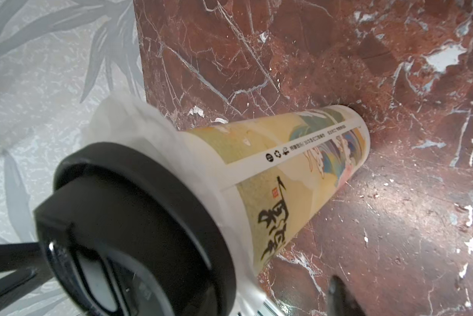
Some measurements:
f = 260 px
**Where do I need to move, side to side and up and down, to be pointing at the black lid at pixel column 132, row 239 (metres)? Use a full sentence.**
Depth aside, aligning with the black lid at pixel column 132, row 239 needs a move of 0.043 m left and 0.026 m up.

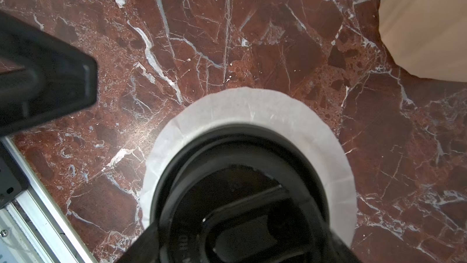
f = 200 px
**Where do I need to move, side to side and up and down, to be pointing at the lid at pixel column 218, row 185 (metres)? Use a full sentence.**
Depth aside, aligning with the lid at pixel column 218, row 185 needs a move of 0.008 m left and 0.025 m up.

